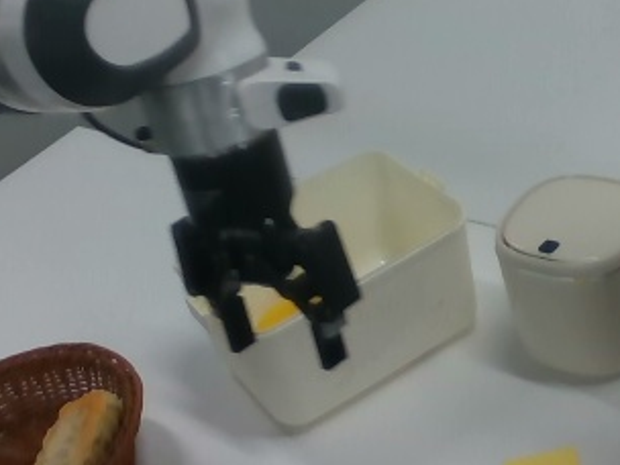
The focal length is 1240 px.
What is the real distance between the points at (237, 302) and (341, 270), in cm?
12.1
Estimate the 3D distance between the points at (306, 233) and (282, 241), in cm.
2.4
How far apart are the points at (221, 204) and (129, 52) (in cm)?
13.9
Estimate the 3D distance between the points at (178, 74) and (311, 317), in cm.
18.3
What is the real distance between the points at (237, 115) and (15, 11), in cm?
15.6
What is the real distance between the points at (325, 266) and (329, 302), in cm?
2.4
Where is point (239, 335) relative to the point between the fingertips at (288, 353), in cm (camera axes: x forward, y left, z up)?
2.3, 3.7, 1.0
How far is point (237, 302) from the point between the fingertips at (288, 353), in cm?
5.5
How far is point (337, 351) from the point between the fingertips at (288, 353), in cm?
5.8
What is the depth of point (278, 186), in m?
0.810
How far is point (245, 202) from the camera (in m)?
0.797
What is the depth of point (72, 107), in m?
0.704
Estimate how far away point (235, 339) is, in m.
0.895
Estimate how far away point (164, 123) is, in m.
0.779
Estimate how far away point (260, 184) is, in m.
0.799
